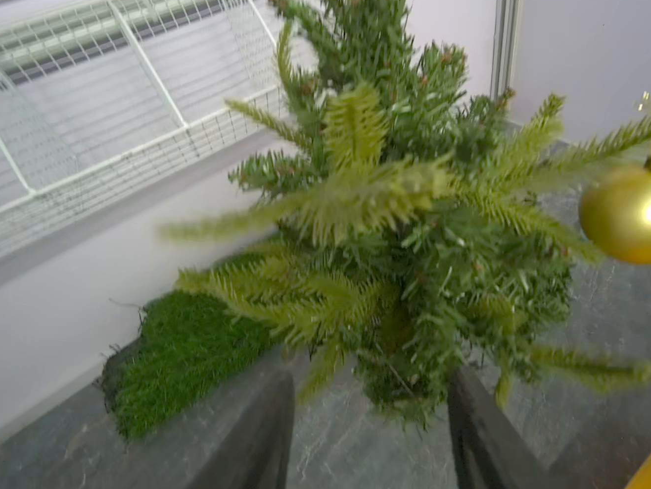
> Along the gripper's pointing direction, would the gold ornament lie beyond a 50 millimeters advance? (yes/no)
yes
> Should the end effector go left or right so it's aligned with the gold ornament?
right
